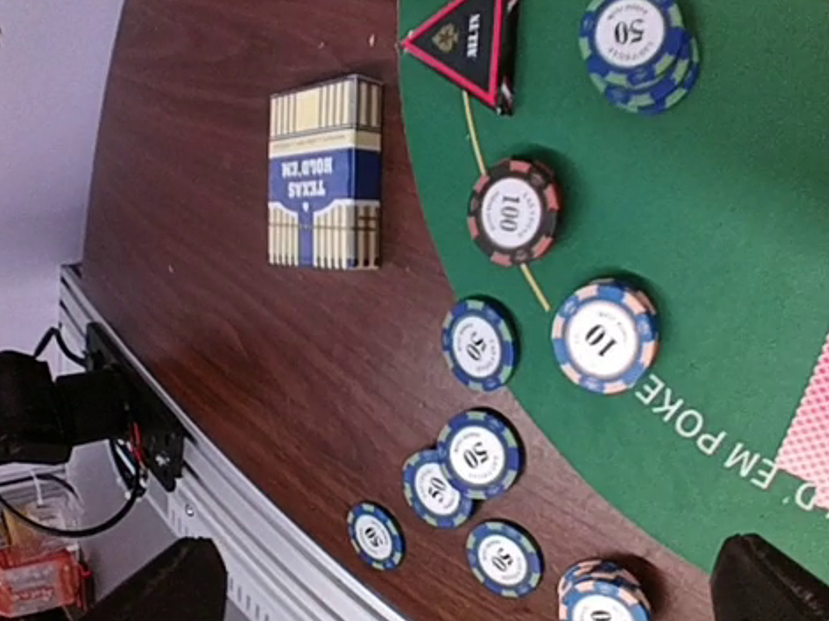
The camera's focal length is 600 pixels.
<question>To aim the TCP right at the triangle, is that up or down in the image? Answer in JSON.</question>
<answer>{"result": "up"}</answer>
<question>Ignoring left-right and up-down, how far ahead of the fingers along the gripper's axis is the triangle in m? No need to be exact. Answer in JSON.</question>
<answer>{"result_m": 0.19}</answer>
